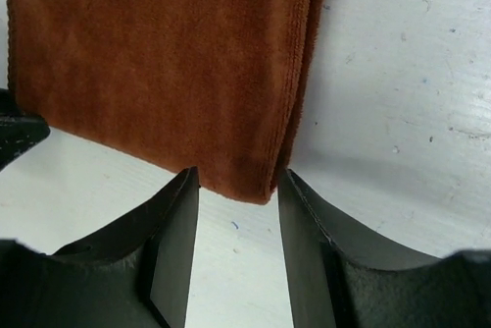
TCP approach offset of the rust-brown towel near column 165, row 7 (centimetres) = 6.3
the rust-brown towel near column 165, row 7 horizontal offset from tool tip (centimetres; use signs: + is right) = -3.1
